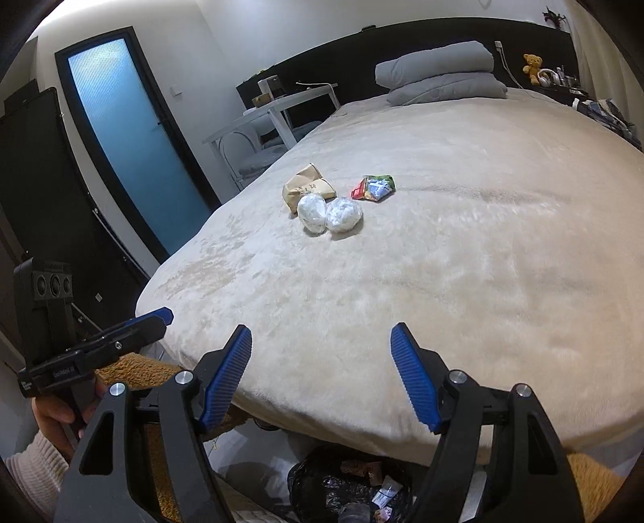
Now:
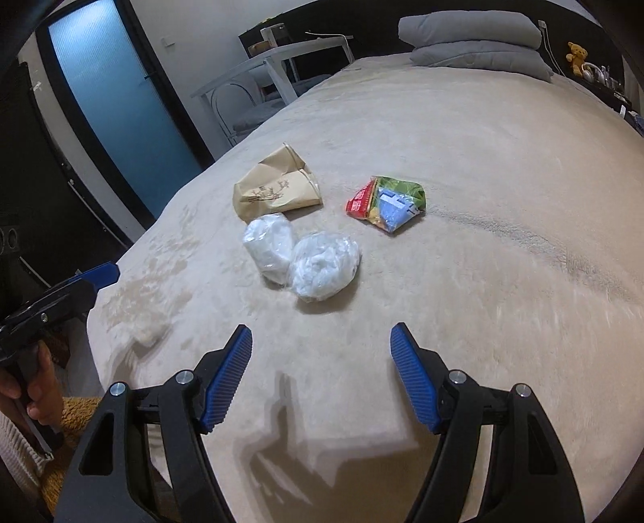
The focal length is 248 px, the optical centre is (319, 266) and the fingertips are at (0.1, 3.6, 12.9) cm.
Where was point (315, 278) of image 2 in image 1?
[342, 213]
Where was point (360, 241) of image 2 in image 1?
[361, 205]
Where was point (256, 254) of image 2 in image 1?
[307, 211]
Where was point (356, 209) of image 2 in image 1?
[357, 193]
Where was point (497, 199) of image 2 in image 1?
[436, 176]
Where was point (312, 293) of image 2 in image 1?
[341, 222]
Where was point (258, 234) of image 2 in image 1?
[308, 201]
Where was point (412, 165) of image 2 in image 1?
[386, 171]
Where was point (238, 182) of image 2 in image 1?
[286, 184]
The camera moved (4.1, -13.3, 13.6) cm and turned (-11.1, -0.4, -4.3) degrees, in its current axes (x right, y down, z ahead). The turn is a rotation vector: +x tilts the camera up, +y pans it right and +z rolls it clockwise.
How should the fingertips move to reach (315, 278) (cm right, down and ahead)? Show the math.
Match in image 1: (342, 213)
Lens distortion: small
Corrected for the turn = (342, 213) rotated by (11.1, 0.4, 4.3) degrees = (351, 162)
Parallax in y = 162 - 278 = -116 px
Pixels from centre = 162 - 266 = -104 px
Depth = (focal length * move down - pixels from centre * move ahead) / parallax = (248 * (-13.3) - (-104) * 13.6) / (-116) = (-3298.4 - (-1414.4)) / (-116) = -1884 / (-116) = 16.2 cm
Right of the camera = (x - centre x) * depth / focal length = (315 - 319) * 16.2 / 248 = -0.3 cm
Down from the camera = (y - centre y) * depth / focal length = (278 - 266) * 16.2 / 248 = 0.8 cm
From the fingertips = (right, down, depth) - fingertips = (-0.3, 0.8, 16.2) - (0.1, 3.6, 12.9) = (-0.4, -2.8, 3.3) cm
Between the fingers? no
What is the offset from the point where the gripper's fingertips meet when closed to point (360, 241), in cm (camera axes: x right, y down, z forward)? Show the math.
Match in image 1: (361, 205)
Lens distortion: small
Corrected for the turn = (361, 205) rotated by (11.1, 0.4, 4.3) degrees = (372, 154)
Parallax in y = 154 - 241 = -87 px
Pixels from centre = 154 - 266 = -112 px
Depth = (focal length * move down - pixels from centre * move ahead) / parallax = (248 * (-13.3) - (-112) * 13.6) / (-87) = (-3298.4 - (-1523.2)) / (-87) = -1775.2 / (-87) = 20.4 cm
Right of the camera = (x - centre x) * depth / focal length = (360 - 319) * 20.4 / 248 = 3.4 cm
Down from the camera = (y - centre y) * depth / focal length = (241 - 266) * 20.4 / 248 = -2.1 cm
From the fingertips = (right, down, depth) - fingertips = (3.4, -2.1, 20.4) - (0.1, 3.6, 12.9) = (3.3, -5.7, 7.5) cm
Between the fingers? no
